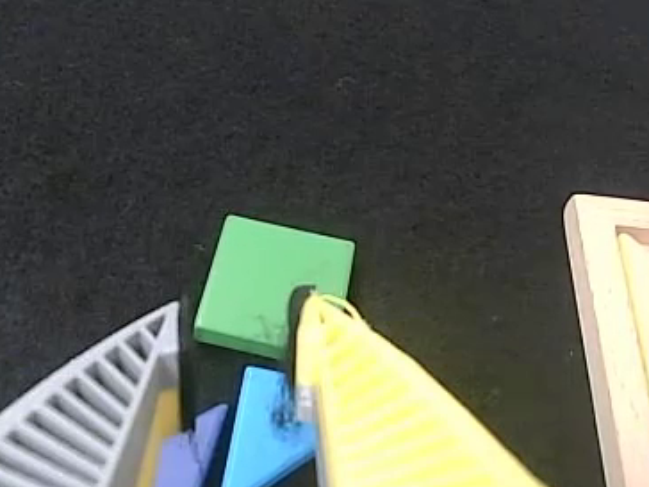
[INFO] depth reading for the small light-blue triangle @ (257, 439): 7.1 inches
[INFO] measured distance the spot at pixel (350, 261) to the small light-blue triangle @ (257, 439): 2.0 inches
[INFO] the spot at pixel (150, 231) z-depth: 8.5 inches
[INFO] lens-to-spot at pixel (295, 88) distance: 9.9 inches
